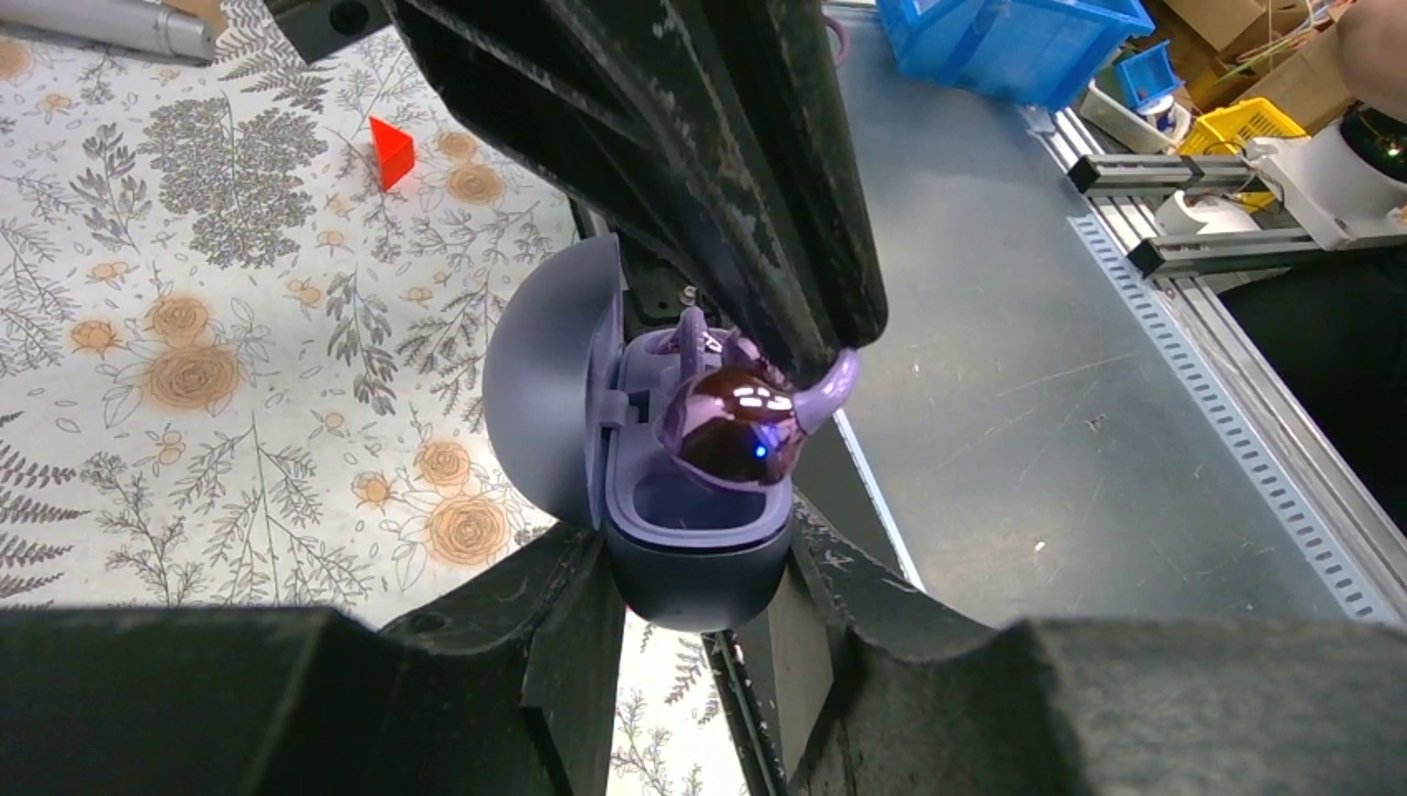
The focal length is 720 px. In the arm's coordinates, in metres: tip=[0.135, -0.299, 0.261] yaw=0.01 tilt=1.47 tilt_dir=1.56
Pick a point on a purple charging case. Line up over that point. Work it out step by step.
Purple charging case: at (578, 388)
Spot straight below the gripper: (696, 495)
Error right in the picture ~ -0.028 m
Error up in the picture ~ -0.012 m (measured parallel to the ground, though from here the point appears above the landing spot)
Picture right, in the arm's axes = (cos(yaw), sin(yaw)) = (cos(0.01), sin(0.01)) = (1.000, 0.010)
Picture up, in the arm's axes = (-sin(yaw), cos(yaw)) = (-0.010, 1.000)
Move = error right * picture right + error up * picture up = -0.028 * (1.000, 0.010) + (-0.012) * (-0.010, 1.000) = (-0.028, -0.012) m
New position = tip + move = (0.135, -0.299) + (-0.028, -0.012) = (0.107, -0.311) m
Distance to move = sqrt((-0.028)**2 + (-0.012)**2) = 0.030 m
Lined up to begin with (within 0.02 m)? 0.030 >= 0.02, so no
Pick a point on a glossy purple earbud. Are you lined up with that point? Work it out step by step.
Glossy purple earbud: at (740, 422)
Spot straight below the gripper: (696, 495)
Error right in the picture ~ -0.007 m (measured parallel to the ground, though from here the point appears right of the landing spot)
Error up in the picture ~ -0.019 m (measured parallel to the ground, though from here the point appears above the landing spot)
Picture right, in the arm's axes = (cos(yaw), sin(yaw)) = (cos(0.01), sin(0.01)) = (1.000, 0.010)
Picture up, in the arm's axes = (-sin(yaw), cos(yaw)) = (-0.010, 1.000)
Move = error right * picture right + error up * picture up = -0.007 * (1.000, 0.010) + (-0.019) * (-0.010, 1.000) = (-0.007, -0.019) m
New position = tip + move = (0.135, -0.299) + (-0.007, -0.019) = (0.128, -0.318) m
Distance to move = sqrt((-0.007)**2 + (-0.019)**2) = 0.02025 m
Lined up (within 0.02 m)? 0.02025 >= 0.02, so no
